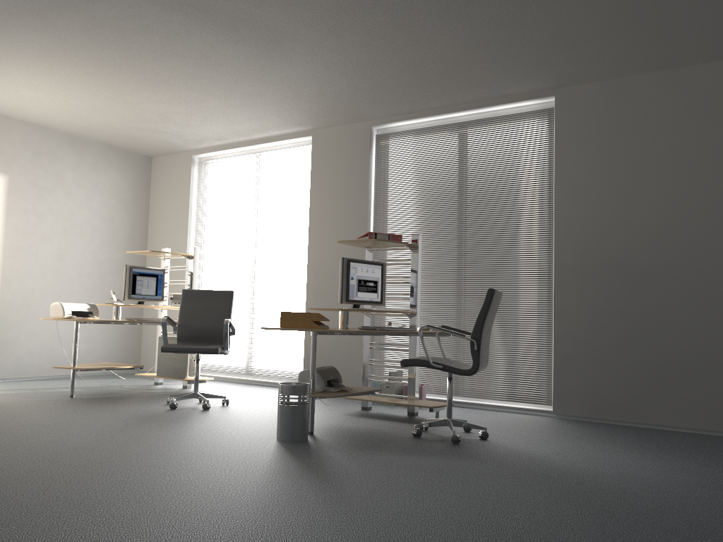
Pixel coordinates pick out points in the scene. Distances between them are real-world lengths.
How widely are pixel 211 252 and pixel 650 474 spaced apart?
19.6 feet

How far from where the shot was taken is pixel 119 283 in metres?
8.31

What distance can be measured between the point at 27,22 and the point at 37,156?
9.73 feet

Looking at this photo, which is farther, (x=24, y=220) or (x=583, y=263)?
(x=24, y=220)

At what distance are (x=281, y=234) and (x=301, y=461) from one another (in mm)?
4437

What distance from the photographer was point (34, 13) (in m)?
4.62

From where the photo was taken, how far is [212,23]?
15.4ft

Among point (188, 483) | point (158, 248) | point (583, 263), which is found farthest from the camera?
point (158, 248)

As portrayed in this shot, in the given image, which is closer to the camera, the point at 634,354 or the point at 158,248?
the point at 634,354

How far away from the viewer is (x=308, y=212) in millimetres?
7454

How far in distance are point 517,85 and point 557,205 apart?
3.82ft

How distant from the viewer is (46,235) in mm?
7474

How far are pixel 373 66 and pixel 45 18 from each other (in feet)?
8.47

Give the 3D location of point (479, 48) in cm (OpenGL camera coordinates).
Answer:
(94, 177, -498)

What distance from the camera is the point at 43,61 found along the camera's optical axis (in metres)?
5.52

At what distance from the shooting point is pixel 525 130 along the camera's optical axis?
598 centimetres

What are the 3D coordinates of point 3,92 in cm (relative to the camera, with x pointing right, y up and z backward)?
(-362, 181, -632)

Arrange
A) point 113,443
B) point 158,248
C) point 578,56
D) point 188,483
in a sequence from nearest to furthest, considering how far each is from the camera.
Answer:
point 188,483 < point 113,443 < point 578,56 < point 158,248

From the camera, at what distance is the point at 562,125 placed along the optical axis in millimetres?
5724

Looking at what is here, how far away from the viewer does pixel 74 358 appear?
5876mm

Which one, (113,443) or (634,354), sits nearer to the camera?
(113,443)

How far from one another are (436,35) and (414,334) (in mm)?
2306

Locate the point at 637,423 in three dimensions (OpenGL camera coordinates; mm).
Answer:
(2277, -1257, -5172)
